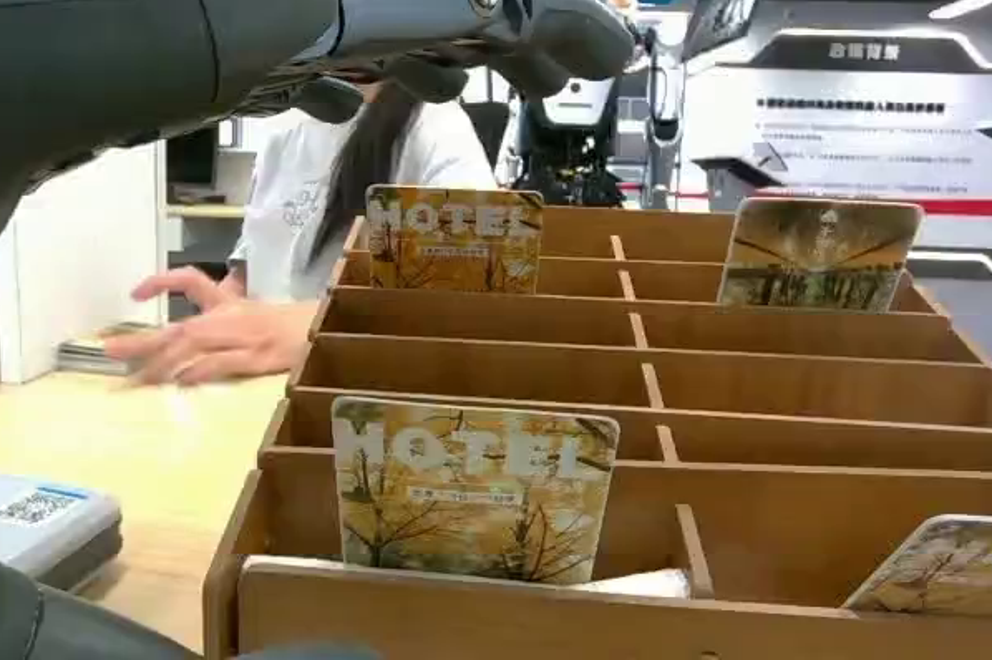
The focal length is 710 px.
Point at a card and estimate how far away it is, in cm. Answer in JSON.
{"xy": [471, 488], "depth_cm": 14.1}
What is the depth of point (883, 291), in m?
0.214
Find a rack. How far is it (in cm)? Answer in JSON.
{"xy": [662, 430], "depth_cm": 17.6}
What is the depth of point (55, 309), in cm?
49.7
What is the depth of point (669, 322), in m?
0.223
